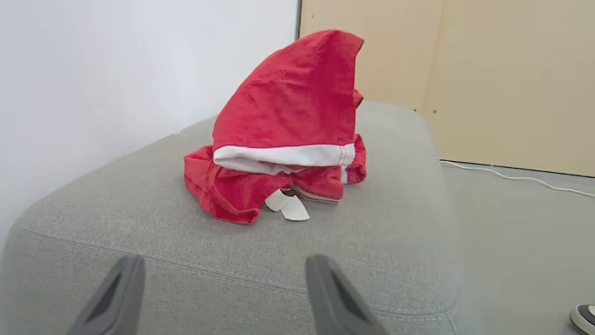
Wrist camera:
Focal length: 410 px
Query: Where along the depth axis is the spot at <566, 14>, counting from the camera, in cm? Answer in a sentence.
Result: The distance from the camera to the spot at <566, 14> is 172.4 centimeters.
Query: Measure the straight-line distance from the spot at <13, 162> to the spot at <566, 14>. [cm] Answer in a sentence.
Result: The segment joining the spot at <13, 162> and the spot at <566, 14> has a length of 192.4 centimeters.
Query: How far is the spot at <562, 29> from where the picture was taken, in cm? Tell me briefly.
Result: The spot at <562, 29> is at a depth of 173.9 centimeters.
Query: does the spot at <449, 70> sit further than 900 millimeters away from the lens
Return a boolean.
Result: true
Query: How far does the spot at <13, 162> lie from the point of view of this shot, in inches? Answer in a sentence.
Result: The range from the camera to the spot at <13, 162> is 19.0 inches.
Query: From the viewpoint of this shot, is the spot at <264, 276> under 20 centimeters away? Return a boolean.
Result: false
